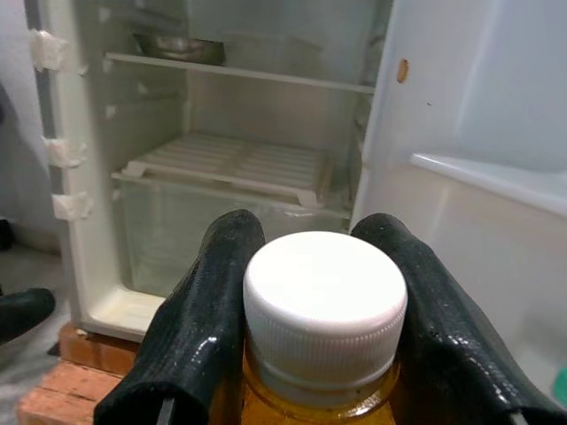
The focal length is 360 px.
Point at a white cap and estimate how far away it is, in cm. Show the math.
Pixel: (325, 296)
Opposite edges: (325, 232), (325, 405)
Size in the image = 405 - 232 = 173 px
Physical size: about 3.1 cm
Distance from the camera = focal length * physical size / size in the image = 360 * 3.1 / 173 = 6.5 cm
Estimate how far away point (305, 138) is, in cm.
77.6
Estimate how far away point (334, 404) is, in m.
0.06
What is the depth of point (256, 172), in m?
0.58
